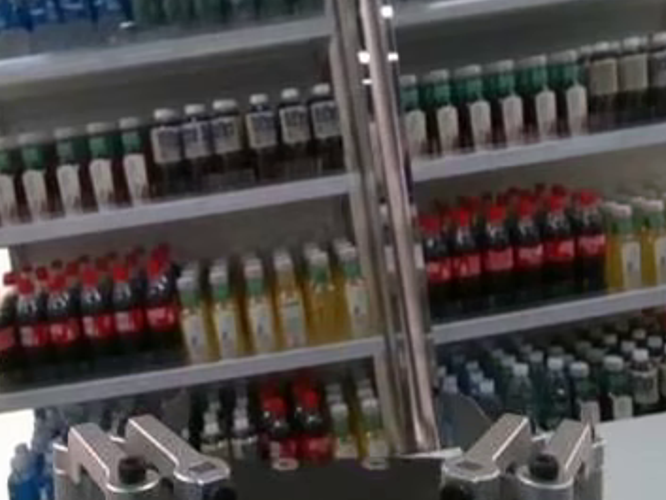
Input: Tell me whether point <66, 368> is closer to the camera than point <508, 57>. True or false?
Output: True.
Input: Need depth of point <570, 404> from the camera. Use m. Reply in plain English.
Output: That's 1.44 m.
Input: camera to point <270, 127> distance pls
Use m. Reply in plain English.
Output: Somewhere near 1.34 m.
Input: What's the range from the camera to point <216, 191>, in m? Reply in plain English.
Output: Its depth is about 1.36 m.
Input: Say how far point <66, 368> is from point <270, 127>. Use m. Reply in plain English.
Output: ~0.69 m
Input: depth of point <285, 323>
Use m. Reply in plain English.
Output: 1.35 m.
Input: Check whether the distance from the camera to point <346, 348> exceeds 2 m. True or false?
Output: False.
